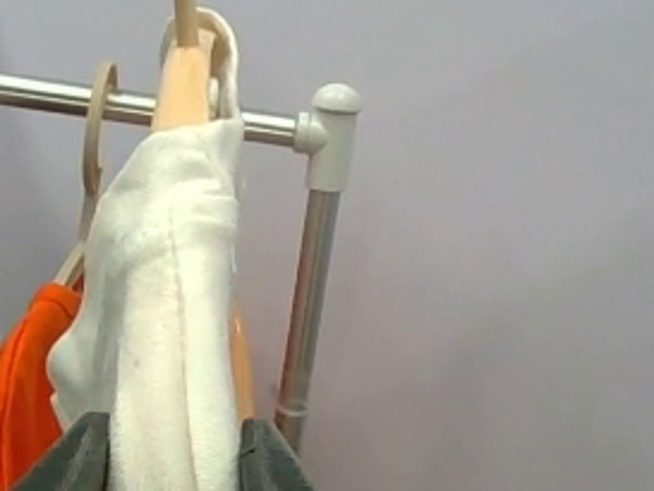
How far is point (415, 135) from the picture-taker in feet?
2.447

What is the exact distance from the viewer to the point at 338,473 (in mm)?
783

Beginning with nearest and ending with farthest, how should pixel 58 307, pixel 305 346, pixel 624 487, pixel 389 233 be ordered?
pixel 58 307 < pixel 305 346 < pixel 624 487 < pixel 389 233

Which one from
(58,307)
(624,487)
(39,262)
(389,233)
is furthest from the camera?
(39,262)

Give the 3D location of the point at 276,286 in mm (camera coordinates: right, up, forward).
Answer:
(-44, -35, 793)

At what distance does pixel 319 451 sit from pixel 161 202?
0.660m

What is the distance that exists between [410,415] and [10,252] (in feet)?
1.376

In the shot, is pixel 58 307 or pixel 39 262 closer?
pixel 58 307

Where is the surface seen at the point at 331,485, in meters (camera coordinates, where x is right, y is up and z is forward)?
(0.003, -0.204, 0.787)

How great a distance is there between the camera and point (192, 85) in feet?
0.656

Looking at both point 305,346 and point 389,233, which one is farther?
point 389,233

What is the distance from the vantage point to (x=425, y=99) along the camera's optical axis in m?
0.741

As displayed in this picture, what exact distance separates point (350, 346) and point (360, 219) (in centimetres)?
10.4

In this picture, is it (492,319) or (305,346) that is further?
(492,319)

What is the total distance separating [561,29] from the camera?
2.305 ft

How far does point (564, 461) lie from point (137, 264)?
627 millimetres

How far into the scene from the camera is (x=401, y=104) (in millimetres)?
749

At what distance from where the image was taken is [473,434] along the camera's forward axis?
2.429ft

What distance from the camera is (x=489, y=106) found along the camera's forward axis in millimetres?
724

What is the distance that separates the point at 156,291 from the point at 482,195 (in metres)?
0.606

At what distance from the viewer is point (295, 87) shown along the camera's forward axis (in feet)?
2.564

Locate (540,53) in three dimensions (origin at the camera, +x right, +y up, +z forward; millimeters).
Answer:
(152, 137, 709)
